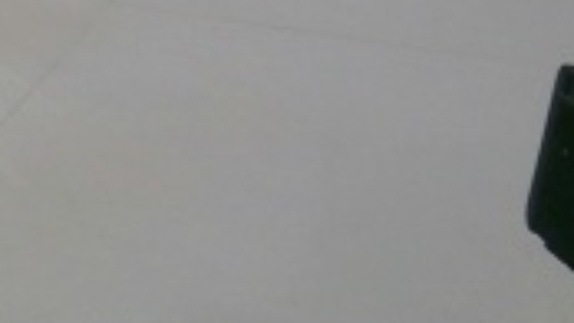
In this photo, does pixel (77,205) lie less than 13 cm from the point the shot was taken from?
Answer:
no
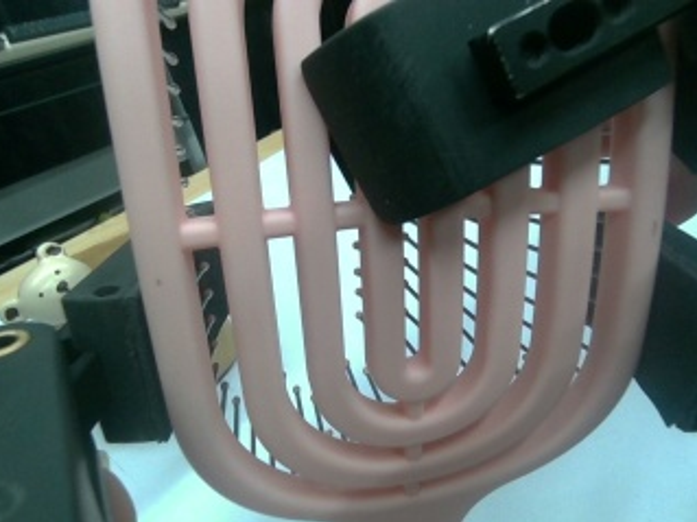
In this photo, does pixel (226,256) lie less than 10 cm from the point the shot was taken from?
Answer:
yes
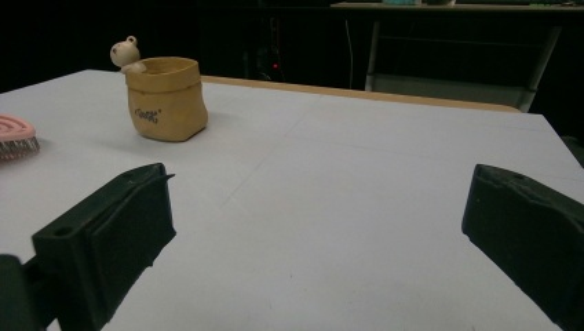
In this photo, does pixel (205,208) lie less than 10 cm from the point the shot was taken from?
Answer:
no
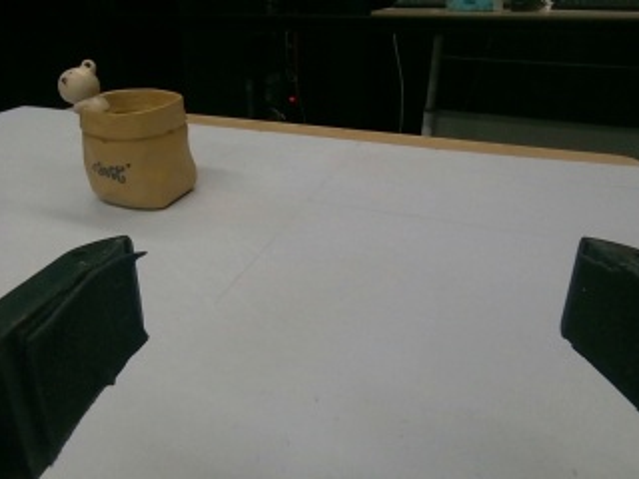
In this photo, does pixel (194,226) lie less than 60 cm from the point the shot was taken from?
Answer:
yes
